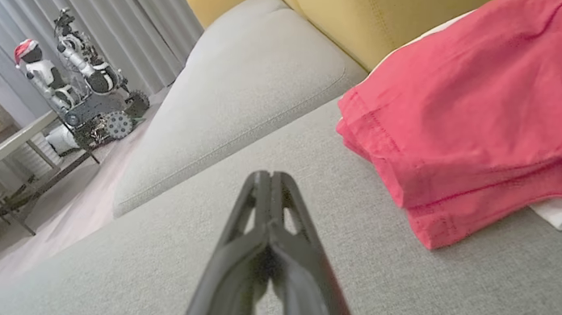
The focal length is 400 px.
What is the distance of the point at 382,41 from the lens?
0.620 meters

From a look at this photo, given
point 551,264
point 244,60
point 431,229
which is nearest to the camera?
point 551,264

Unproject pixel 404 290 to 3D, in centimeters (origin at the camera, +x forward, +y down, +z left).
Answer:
(22.6, 7.4, -6.8)

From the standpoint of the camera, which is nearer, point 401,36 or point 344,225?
point 344,225

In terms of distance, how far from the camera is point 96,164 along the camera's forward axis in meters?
2.644

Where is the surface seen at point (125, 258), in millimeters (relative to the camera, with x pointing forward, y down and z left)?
(419, 107, 165)

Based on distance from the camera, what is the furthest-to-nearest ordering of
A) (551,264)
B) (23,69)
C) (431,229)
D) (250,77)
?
(23,69) → (250,77) → (431,229) → (551,264)

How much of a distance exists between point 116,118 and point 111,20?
1182 mm

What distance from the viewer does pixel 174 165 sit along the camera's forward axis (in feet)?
2.370

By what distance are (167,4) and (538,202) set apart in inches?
147.35

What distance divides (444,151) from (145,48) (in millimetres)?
3800

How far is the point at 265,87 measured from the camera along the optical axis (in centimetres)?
75.1

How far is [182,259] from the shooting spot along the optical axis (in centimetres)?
35.7

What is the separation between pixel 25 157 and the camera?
313.0cm

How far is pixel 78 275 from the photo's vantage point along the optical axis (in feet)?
1.483

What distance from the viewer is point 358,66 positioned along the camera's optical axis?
2.418ft

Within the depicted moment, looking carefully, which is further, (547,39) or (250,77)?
(250,77)

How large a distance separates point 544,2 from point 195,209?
0.347 metres

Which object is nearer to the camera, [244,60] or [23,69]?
[244,60]

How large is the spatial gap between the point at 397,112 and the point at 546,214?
3.96 inches

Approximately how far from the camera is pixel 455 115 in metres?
0.244

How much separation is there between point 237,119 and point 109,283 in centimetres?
39.0

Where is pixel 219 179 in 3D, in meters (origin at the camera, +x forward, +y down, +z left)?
(0.465, 0.026, 0.072)
